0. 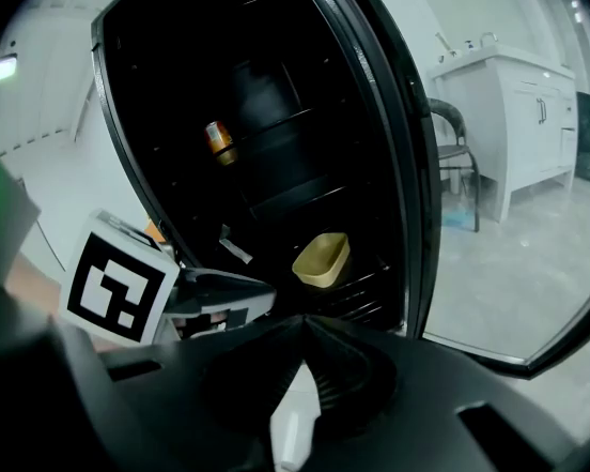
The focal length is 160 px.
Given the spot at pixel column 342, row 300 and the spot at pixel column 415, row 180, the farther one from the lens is the spot at pixel column 342, row 300.
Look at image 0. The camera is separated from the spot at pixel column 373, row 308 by 39.2 cm.
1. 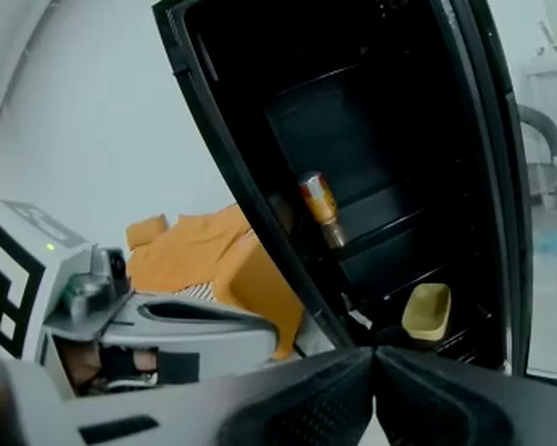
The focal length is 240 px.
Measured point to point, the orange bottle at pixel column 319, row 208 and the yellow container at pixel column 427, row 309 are 39.4 cm apart.
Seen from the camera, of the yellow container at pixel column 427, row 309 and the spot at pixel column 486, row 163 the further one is the yellow container at pixel column 427, row 309.
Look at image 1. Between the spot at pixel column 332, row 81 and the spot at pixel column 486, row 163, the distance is 40.9 cm.
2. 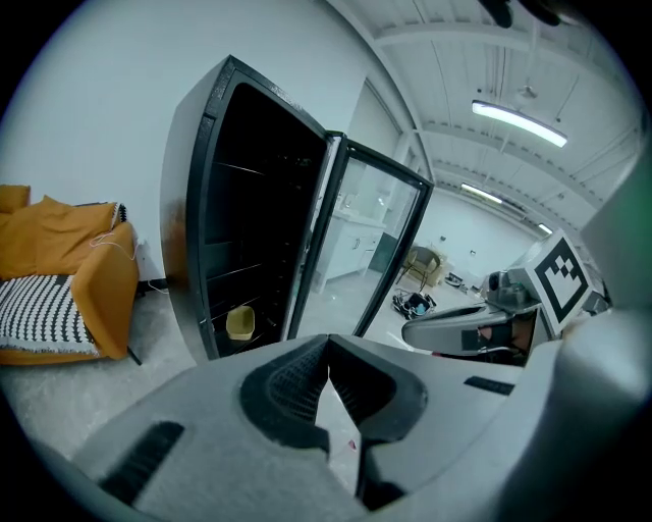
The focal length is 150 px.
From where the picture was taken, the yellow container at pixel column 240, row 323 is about 59.4 cm away.
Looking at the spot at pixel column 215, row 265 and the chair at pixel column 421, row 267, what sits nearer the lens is the spot at pixel column 215, row 265.
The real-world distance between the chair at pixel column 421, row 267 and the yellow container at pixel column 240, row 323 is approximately 264.7 cm.
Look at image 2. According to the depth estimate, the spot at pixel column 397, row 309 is 163.4 cm from the camera.
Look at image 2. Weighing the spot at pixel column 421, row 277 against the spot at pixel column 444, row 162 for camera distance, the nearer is the spot at pixel column 421, row 277.
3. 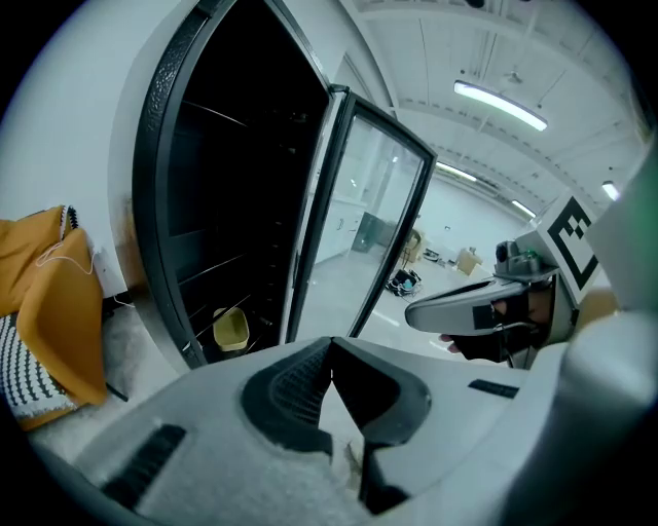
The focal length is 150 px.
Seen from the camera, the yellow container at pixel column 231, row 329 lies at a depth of 47.8 cm.
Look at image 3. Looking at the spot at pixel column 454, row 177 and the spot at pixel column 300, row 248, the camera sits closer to the spot at pixel column 300, row 248.
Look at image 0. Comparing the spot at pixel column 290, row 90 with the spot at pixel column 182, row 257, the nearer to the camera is the spot at pixel column 182, row 257.
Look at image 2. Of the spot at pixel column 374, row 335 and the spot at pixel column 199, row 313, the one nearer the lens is the spot at pixel column 199, row 313.
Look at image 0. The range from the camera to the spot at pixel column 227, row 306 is 13.7 cm.
